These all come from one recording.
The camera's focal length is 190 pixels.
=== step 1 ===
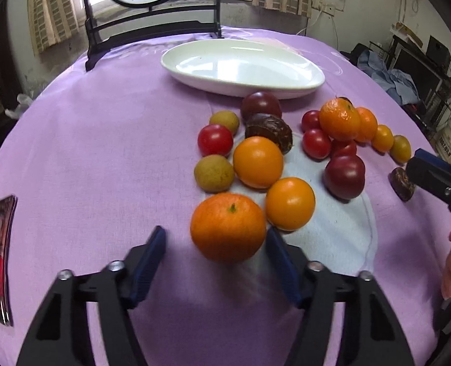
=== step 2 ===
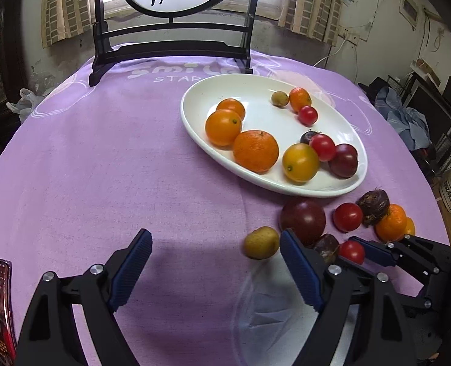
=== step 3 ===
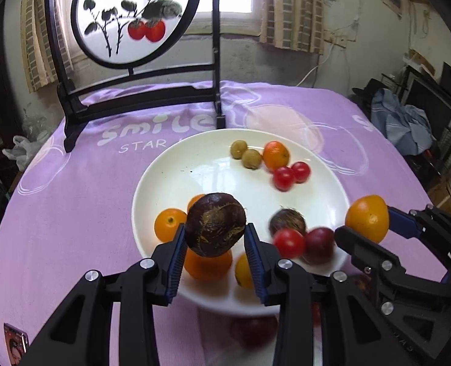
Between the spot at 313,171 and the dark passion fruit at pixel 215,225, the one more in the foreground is the dark passion fruit at pixel 215,225.
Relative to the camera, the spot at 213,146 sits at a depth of 11 in.
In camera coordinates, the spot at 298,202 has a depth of 9 in.
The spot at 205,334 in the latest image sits 5 in from the camera.
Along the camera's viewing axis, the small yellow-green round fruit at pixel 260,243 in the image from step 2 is 5 in out.
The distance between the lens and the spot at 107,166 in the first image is 6 in.
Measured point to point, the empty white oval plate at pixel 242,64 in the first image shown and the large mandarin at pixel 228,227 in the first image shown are 12 in apart.
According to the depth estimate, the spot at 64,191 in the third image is 9 in from the camera.
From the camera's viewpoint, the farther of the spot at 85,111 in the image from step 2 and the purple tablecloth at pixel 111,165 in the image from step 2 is the spot at 85,111 in the image from step 2.
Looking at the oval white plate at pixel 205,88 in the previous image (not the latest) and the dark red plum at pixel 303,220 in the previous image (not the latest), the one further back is the oval white plate.
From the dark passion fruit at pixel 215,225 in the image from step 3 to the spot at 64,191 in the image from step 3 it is 11 in.
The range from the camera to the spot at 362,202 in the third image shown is 4 in.
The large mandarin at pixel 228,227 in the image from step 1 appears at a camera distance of 4 in.
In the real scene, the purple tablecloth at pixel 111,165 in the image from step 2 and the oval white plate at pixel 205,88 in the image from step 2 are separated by 7 in, point to point.
